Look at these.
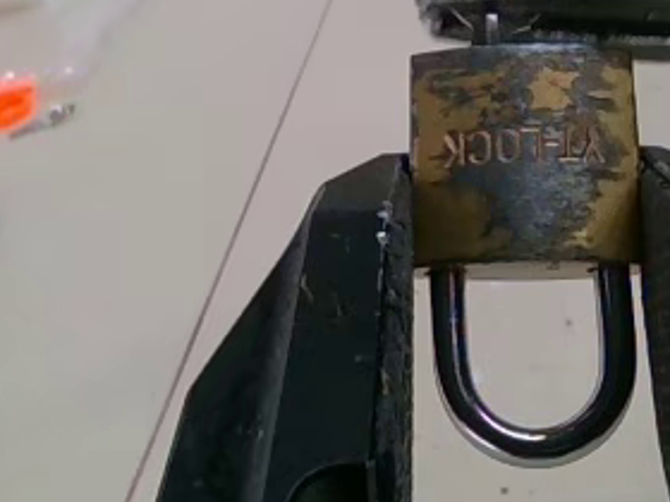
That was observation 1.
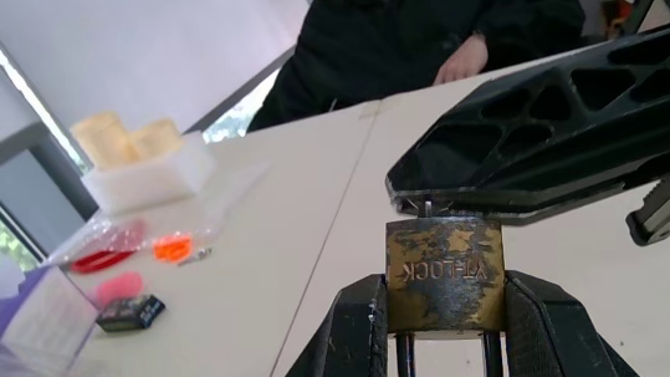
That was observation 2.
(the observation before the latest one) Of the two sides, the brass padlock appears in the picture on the right.
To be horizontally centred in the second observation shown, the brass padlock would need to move left.
